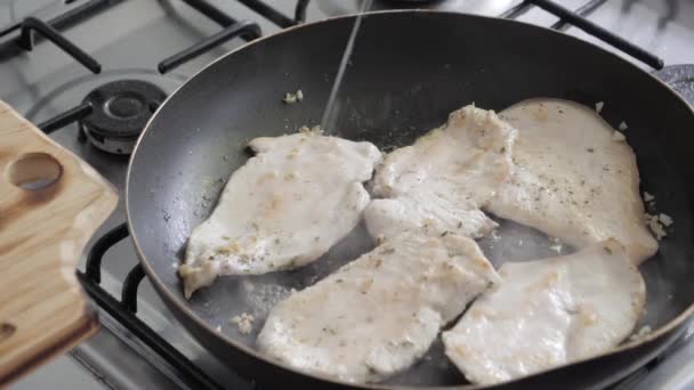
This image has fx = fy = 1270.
How far does the cutting board hole at (34, 171) extend at its longest?
1. 44 mm 2. 74 mm 3. 16 mm 4. 26 mm

4. 26 mm

From the camera's point of view, which is nearer: the chicken breast fillet at (377, 308) or the gas burner cap at (120, 113)?
1. the gas burner cap 2. the chicken breast fillet

2. the chicken breast fillet

Verify: width of the gas burner cap at (120, 113) > 20 mm?
1. No 2. Yes

2. Yes

